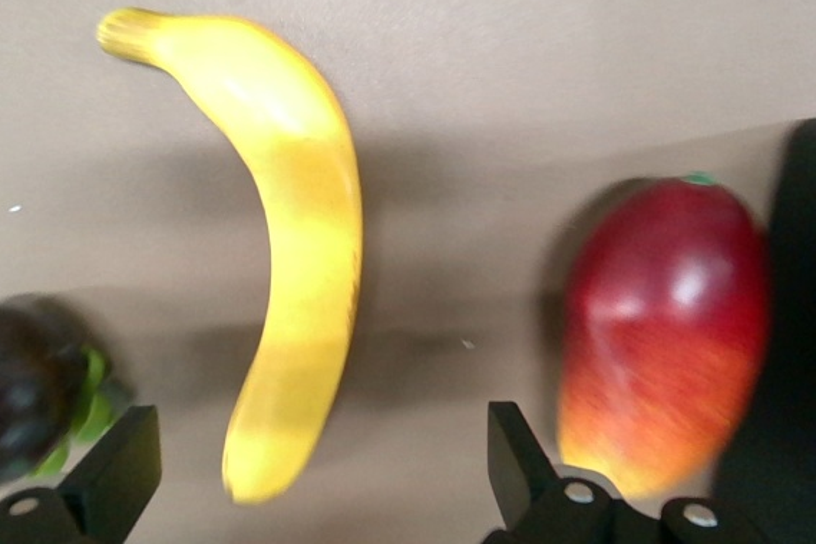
If the image is covered over from the top downward, is the red fruit at 667,289 hidden before the long curved yellow banana? Return JSON.
Answer: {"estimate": "no"}
In pixel coordinates where y counts downward from the top row, which of the long curved yellow banana or the red fruit at 667,289 has the larger y value? Return JSON.
Answer: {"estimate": "the red fruit"}
If this picture were rotated 180 degrees, would the red fruit at 667,289 end up to the left or right of the long curved yellow banana? Return JSON.
Answer: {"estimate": "left"}
Splitting the image with a vertical line between the red fruit at 667,289 and the long curved yellow banana, is the red fruit at 667,289 in the right or left part? Return JSON.
Answer: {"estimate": "right"}
